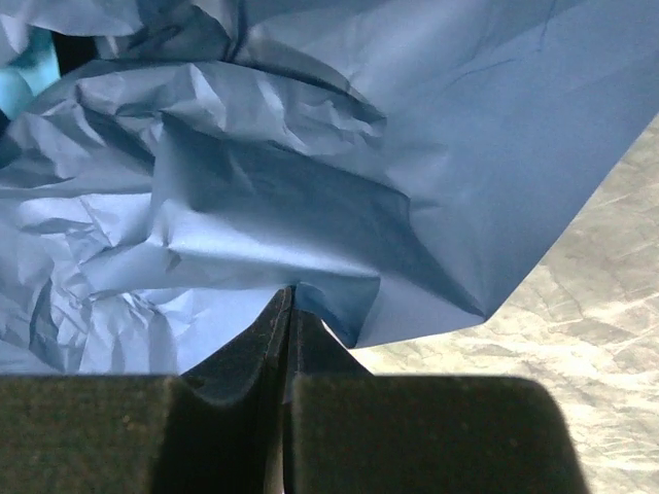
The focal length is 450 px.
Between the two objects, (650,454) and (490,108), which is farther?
(650,454)

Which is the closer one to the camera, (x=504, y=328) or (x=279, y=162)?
(x=279, y=162)

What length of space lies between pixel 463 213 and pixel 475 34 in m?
0.054

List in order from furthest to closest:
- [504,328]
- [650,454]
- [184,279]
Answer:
[650,454] → [504,328] → [184,279]

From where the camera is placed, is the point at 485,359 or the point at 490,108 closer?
the point at 490,108

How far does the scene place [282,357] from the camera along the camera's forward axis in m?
0.090

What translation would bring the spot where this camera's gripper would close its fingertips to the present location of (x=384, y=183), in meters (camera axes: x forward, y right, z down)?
(0.005, 0.031, -0.040)

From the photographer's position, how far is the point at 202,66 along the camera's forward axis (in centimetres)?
14.3

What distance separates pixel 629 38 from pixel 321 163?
0.092 meters

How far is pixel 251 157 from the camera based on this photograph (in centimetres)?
14.8

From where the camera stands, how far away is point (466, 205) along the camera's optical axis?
0.485ft

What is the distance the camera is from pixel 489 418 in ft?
0.105

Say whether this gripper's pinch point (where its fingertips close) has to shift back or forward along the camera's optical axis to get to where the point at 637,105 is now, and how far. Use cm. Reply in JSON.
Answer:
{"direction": "back", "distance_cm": 2.2}

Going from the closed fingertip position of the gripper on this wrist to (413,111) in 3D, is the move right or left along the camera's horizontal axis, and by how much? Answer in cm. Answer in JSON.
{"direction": "right", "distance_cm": 4.0}

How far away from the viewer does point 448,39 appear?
0.431 feet

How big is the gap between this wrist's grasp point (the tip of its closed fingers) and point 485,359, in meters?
0.114

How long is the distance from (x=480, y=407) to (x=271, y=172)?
122 mm

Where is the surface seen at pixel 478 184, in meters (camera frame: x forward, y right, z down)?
(0.146, 0.048, -0.020)

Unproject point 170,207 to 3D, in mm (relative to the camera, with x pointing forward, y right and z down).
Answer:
(127, -46, -11)

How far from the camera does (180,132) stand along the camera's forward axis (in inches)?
5.64

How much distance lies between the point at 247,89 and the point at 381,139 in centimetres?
4.7

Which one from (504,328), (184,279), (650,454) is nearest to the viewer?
(184,279)

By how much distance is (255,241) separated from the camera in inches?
4.98

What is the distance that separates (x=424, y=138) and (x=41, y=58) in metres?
0.136

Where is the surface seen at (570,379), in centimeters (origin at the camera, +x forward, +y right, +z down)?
(20.5, 10.8, 6.0)

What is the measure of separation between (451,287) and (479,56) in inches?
2.80

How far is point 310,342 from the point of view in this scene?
9.7 centimetres
